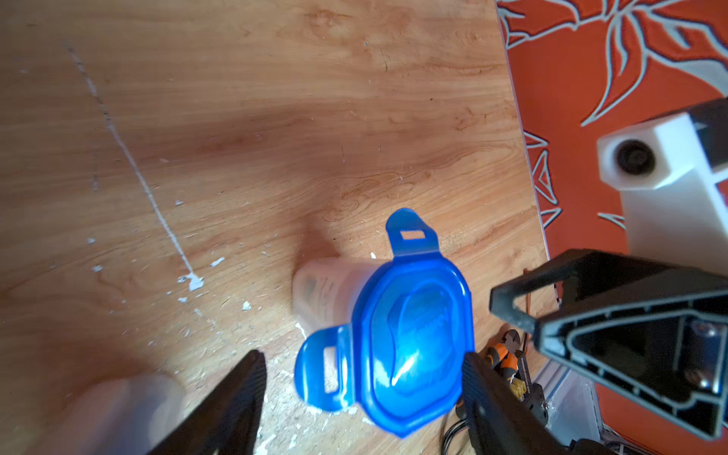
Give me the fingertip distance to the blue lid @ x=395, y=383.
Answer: I'd put it at 37 millimeters.
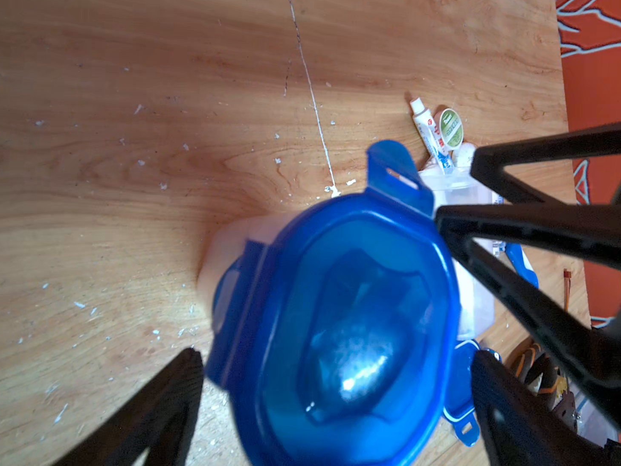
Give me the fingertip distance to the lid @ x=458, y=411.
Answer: I'd put it at 309 millimeters.
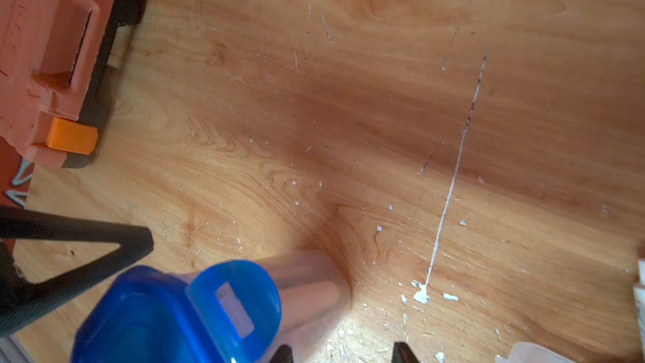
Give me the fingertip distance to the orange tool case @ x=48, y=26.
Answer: I'd put it at 448 millimeters.
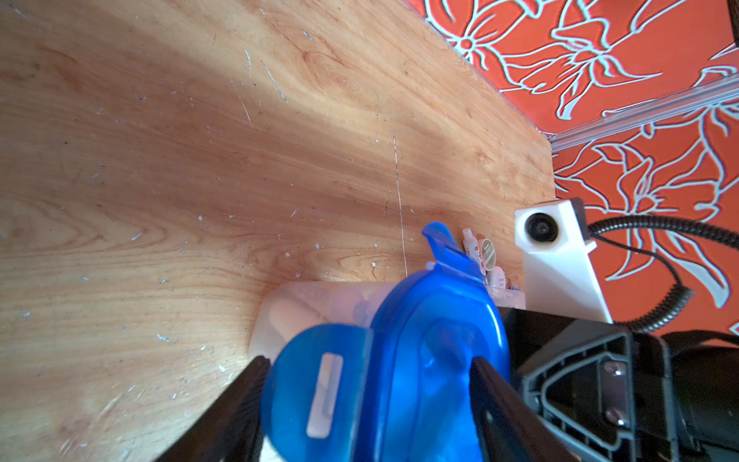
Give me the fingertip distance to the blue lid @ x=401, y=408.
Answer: I'd put it at 16 millimeters.
